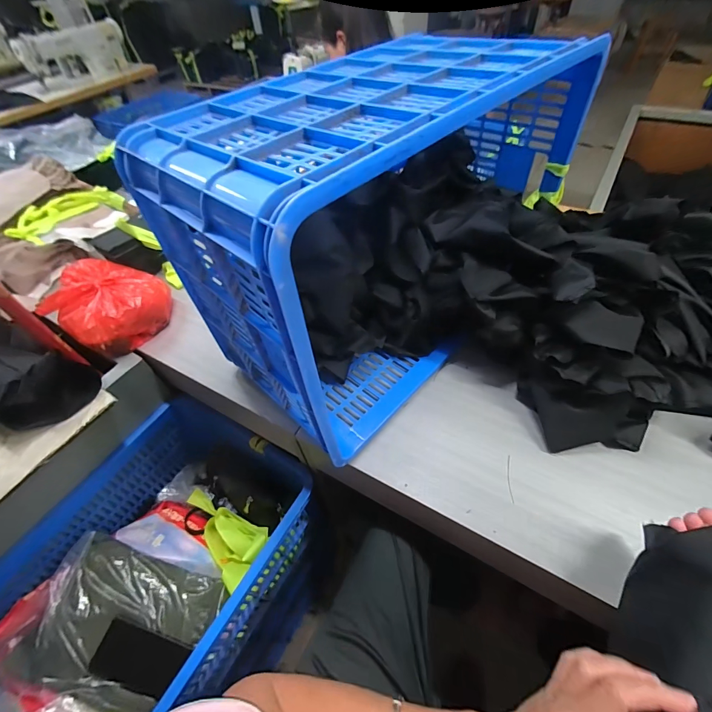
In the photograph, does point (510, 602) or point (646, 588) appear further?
point (510, 602)

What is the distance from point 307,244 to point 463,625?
938 millimetres

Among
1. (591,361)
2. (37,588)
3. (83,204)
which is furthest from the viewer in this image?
(83,204)

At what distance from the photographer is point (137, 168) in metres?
0.375

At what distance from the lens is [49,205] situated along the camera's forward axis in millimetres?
985

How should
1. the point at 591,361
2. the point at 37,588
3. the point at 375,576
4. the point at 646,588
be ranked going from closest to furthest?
1. the point at 646,588
2. the point at 591,361
3. the point at 375,576
4. the point at 37,588

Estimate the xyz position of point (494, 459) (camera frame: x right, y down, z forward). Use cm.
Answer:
(20.8, 15.5, 51.9)

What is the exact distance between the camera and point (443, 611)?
2.813ft

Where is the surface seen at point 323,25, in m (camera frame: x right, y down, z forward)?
(-0.100, -1.002, 1.045)

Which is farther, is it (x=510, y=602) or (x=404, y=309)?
(x=510, y=602)

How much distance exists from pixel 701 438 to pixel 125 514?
1.102m

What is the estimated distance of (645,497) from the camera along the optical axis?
0.489m

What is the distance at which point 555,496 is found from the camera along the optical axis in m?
0.497

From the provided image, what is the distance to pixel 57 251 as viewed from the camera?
866 millimetres

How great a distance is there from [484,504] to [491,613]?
53.3cm

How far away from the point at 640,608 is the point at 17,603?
967 mm

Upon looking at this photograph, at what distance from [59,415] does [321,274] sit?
1.765 feet

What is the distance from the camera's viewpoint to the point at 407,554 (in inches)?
22.03

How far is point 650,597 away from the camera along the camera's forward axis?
1.075ft

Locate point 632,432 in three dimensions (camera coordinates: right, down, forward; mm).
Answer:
(413, 114, 514)

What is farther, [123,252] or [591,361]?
[123,252]

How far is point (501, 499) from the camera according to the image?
489 mm

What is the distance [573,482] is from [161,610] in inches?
29.36
